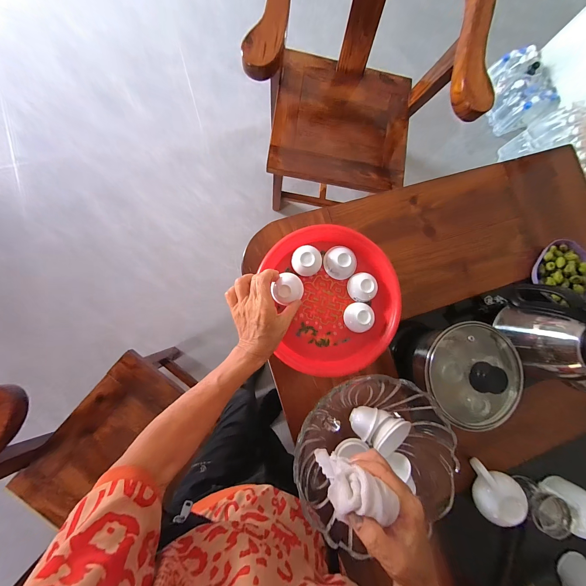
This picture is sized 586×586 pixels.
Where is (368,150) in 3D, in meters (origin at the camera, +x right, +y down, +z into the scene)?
(0.259, -0.487, 0.890)

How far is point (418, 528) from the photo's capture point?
247 mm

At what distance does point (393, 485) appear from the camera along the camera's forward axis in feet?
0.861

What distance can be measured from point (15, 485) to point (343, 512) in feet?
2.967

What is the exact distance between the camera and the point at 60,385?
3.338 feet

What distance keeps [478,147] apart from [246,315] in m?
1.680

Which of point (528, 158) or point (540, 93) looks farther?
point (540, 93)

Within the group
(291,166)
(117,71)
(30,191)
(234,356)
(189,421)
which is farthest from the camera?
(117,71)

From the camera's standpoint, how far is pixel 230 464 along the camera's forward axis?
52.5 cm

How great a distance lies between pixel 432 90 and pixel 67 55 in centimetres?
162.7

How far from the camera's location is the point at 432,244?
1.680ft

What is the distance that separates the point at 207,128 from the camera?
4.160 ft

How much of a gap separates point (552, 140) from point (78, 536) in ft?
5.587

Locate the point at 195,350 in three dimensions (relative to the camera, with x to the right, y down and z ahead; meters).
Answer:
(-0.415, 0.247, 1.112)

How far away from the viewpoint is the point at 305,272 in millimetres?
443

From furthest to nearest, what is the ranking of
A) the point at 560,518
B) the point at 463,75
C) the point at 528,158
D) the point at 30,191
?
the point at 30,191 > the point at 463,75 > the point at 528,158 > the point at 560,518

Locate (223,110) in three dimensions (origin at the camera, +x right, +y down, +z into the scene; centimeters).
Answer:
(-33.7, -88.3, 126.1)

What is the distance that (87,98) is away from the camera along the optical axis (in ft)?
3.958

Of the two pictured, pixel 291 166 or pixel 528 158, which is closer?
pixel 528 158

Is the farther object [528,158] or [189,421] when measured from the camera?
[528,158]

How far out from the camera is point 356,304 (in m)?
0.467

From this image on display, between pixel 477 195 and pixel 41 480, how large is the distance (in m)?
1.218

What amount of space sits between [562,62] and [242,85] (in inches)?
58.20
